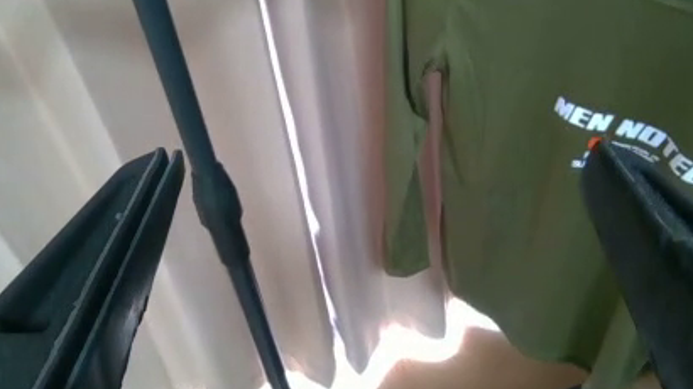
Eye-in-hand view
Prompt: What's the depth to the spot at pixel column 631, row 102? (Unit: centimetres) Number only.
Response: 39.2

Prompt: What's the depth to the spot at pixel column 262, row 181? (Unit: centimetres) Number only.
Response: 68.7

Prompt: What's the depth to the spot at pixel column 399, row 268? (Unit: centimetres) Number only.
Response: 71.5

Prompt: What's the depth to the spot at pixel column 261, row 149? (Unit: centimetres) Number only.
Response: 65.4

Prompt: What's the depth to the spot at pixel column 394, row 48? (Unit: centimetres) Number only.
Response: 48.8

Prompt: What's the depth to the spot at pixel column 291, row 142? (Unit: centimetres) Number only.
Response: 66.1

